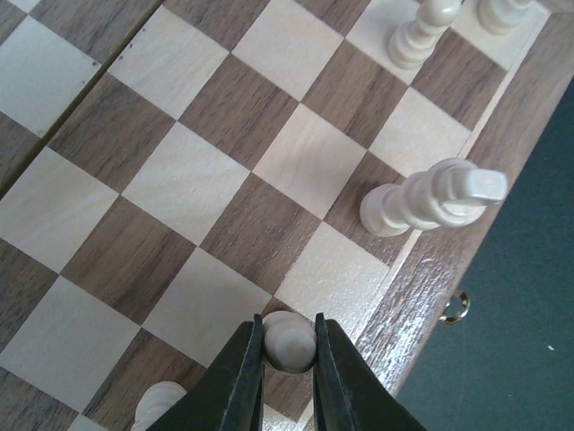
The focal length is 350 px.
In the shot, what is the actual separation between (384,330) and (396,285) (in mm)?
16

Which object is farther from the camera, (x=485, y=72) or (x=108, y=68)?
(x=485, y=72)

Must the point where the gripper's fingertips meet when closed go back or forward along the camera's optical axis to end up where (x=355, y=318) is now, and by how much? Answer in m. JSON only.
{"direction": "forward", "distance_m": 0.025}

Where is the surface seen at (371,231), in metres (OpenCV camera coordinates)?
(0.028, 0.005, 0.121)

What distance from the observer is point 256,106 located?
0.122 meters

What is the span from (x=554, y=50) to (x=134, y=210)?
0.567 feet

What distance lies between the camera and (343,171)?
0.408 feet

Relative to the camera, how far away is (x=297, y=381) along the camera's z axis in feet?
0.382

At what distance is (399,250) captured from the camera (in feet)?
0.411

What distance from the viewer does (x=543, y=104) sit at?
0.455ft

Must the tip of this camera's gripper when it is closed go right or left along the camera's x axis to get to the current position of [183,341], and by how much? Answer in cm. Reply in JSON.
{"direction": "left", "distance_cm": 3.4}

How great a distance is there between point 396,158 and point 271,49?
2.34 inches

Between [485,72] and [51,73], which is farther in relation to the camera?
[485,72]

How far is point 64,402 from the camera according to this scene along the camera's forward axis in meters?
0.105

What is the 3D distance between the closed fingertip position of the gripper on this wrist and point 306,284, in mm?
27

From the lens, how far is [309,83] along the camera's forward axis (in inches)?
4.93

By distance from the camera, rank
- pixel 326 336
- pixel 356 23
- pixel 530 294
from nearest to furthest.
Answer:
1. pixel 326 336
2. pixel 356 23
3. pixel 530 294

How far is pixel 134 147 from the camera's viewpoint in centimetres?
11.5

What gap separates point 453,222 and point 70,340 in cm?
11.5

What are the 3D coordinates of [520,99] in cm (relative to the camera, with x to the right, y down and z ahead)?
(9.2, -4.7, 13.7)

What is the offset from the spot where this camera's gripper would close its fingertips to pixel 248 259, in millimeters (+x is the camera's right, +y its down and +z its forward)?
(-14, -19, 22)

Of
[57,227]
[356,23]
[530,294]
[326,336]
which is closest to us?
[326,336]

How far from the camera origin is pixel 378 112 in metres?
0.128

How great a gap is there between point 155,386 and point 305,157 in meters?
0.089

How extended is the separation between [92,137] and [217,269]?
5.9 centimetres

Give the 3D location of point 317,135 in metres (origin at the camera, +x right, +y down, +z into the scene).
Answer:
(0.010, -0.029, 0.124)
